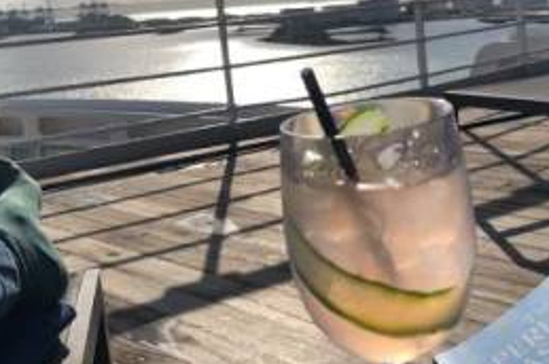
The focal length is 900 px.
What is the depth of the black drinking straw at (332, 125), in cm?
54.9
